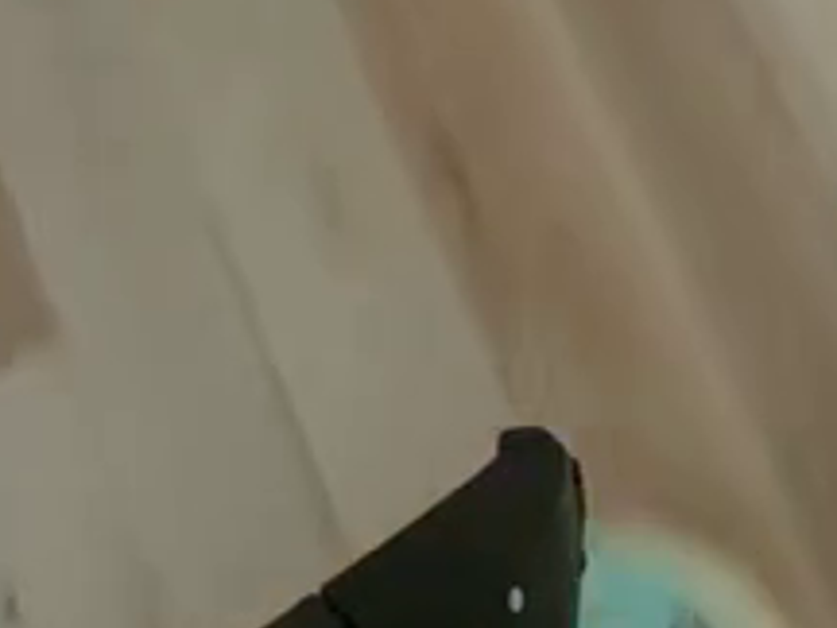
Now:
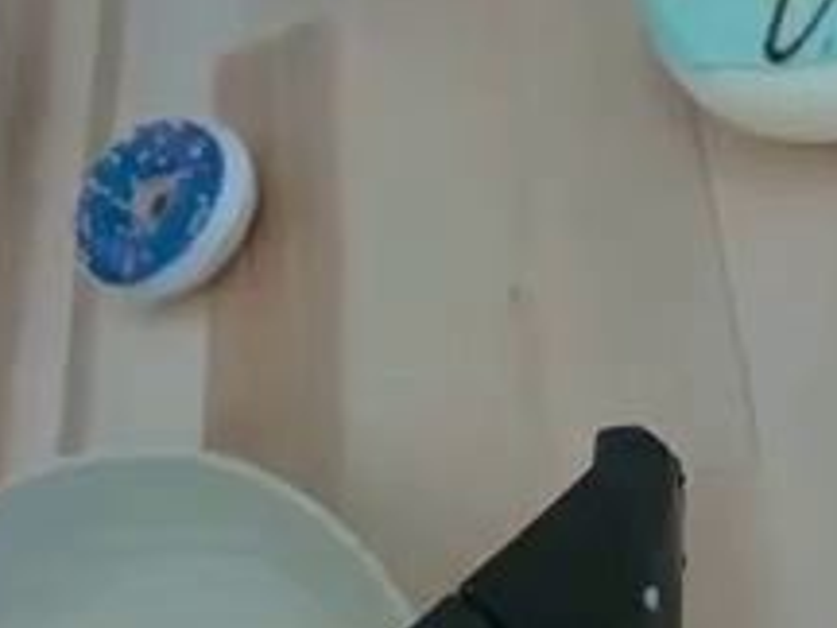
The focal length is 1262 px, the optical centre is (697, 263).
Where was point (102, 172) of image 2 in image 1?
out of view
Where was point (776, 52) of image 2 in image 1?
out of view
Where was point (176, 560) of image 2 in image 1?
out of view
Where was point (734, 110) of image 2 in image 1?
out of view
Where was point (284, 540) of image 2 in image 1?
out of view
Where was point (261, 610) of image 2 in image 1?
out of view
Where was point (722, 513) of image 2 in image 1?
out of view
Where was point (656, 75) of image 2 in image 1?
out of view
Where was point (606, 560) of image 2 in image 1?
on the gripper
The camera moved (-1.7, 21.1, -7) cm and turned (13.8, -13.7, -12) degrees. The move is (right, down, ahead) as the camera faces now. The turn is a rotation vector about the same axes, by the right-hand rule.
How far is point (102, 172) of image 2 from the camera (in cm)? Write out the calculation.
Match in image 1: out of view, so can't triangulate
Depth ≈ 32.0 cm
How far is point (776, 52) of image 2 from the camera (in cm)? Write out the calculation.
Match in image 1: out of view, so can't triangulate
Depth ≈ 25.3 cm
